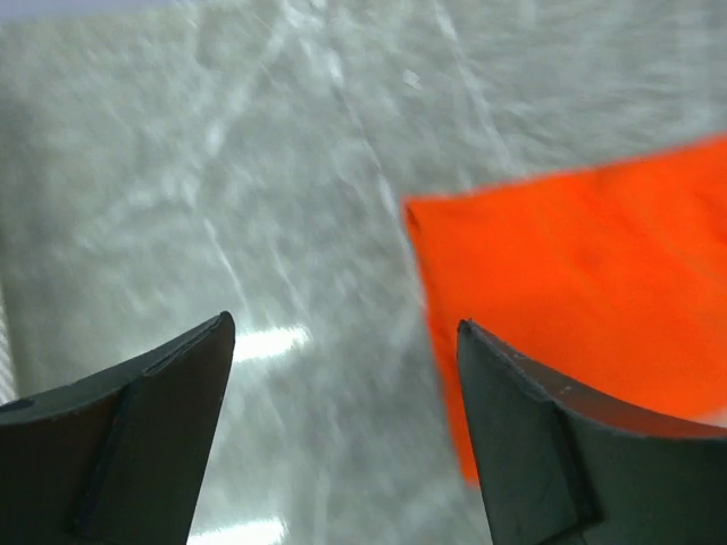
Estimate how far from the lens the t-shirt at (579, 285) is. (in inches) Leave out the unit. 12.7
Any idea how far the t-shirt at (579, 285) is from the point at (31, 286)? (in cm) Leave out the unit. 38.6
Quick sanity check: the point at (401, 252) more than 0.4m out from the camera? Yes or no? no
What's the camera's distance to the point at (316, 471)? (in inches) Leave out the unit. 11.7
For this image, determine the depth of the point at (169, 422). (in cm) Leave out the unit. 10.1
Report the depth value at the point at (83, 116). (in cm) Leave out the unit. 32.3
